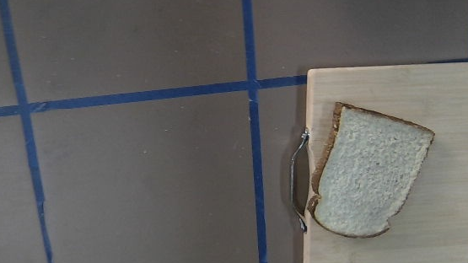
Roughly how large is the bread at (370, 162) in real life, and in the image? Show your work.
Physical size ≈ 13.2 cm
Opposite edges: (346, 235), (386, 115)
Size in pixels = √((386 - 346)² + (235 - 115)²) = 126 px
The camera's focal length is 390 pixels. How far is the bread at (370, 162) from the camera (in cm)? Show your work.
Depth = focal length · physical size / size in pixels = 390 · 13.2 / 126 = 40.9 cm
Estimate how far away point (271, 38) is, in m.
0.401
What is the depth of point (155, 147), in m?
0.419
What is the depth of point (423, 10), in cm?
40.2
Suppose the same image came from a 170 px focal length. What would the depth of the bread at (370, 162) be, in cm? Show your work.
Depth = focal length · physical size / size in pixels = 170 · 13.2 / 126 = 17.8 cm
